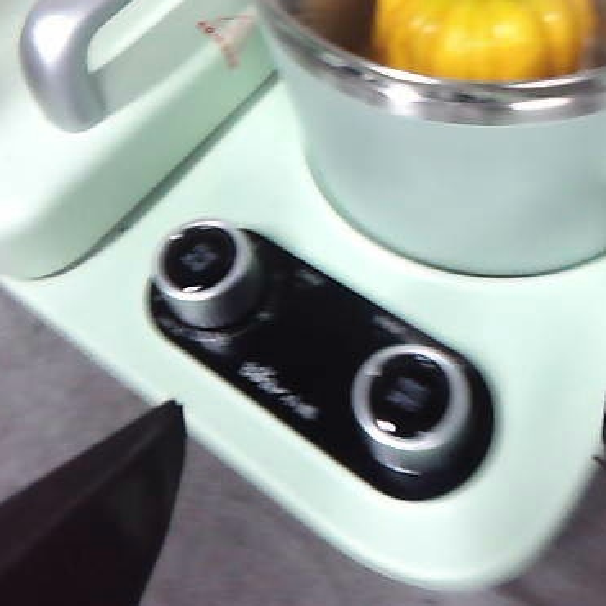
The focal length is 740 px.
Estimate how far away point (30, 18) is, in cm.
24.7
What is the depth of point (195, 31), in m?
0.288
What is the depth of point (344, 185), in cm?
25.7
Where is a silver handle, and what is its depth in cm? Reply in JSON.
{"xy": [63, 22], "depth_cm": 24.5}
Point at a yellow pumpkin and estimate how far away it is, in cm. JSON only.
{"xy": [488, 5], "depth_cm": 25.8}
